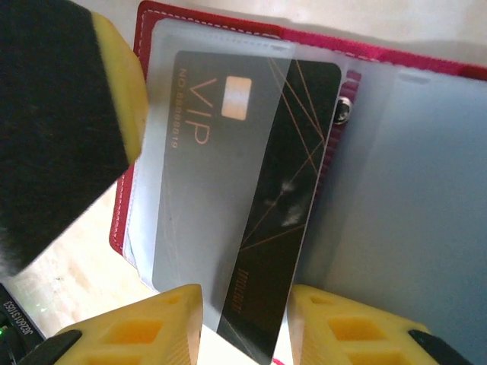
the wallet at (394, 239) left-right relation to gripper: Right.
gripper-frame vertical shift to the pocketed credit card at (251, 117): Up: 5 cm.
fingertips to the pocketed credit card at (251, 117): 6 cm.
